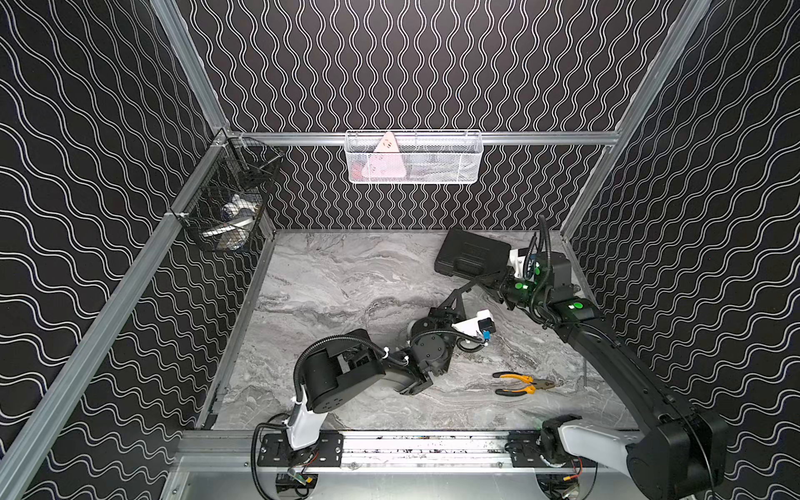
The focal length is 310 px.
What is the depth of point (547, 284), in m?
0.62
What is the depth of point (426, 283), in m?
1.08
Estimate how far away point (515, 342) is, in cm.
94.4
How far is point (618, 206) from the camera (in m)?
0.96
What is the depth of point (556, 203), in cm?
116.2
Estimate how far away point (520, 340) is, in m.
0.94
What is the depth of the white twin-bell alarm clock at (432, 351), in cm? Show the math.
Opposite edges: (422, 331), (442, 371)
Real span ≈ 10.1 cm
Span in pixels = √((442 - 422)² + (371 - 331)²) = 45 px
Distance from the camera = focal length × real span / span in pixels = 310 × 10.1 / 45 = 69.6 cm
